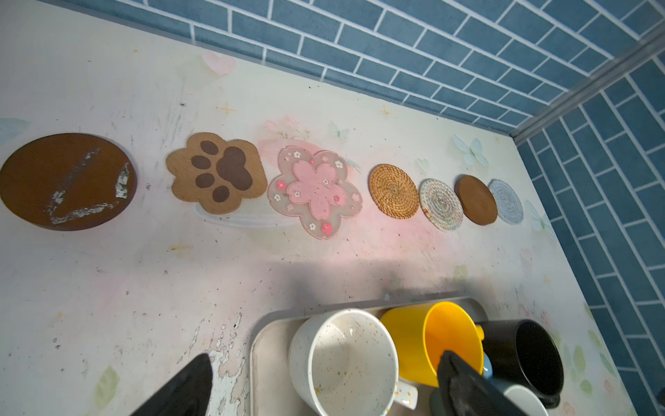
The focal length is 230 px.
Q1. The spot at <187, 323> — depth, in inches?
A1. 9.9 in

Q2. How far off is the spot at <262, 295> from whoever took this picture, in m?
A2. 0.287 m

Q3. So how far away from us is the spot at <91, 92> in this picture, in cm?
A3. 30.1 cm

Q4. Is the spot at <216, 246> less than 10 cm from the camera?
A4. nope

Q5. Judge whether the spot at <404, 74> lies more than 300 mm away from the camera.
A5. yep

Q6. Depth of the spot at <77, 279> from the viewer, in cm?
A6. 23.2 cm

